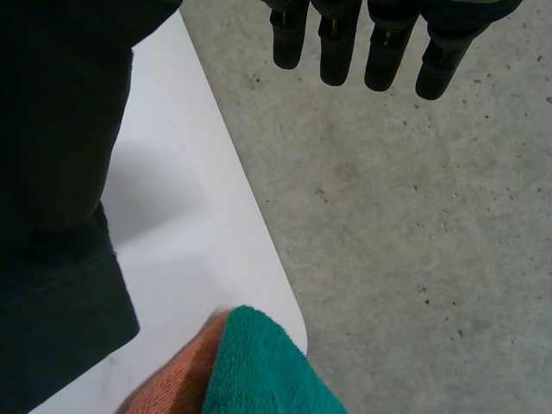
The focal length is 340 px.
Seen from the camera, the orange cloth located at <173, 379> lies at a depth of 0.222 m.
Measured from the camera, the green towel located at <260, 363> is 0.228 m away.
Comparing how far pixel <272, 245> and pixel <492, 75> are from the camera, the farther is pixel <272, 245>.
The depth of pixel <295, 197> is 0.565 m.
Pixel <537, 182> sits deeper in the scene than pixel <177, 279>, by 0.181 m.
From the viewpoint of this photo, pixel <361, 350> is 0.598 m away.
Along the camera's viewing axis, pixel <155, 270> is 0.277 m out.
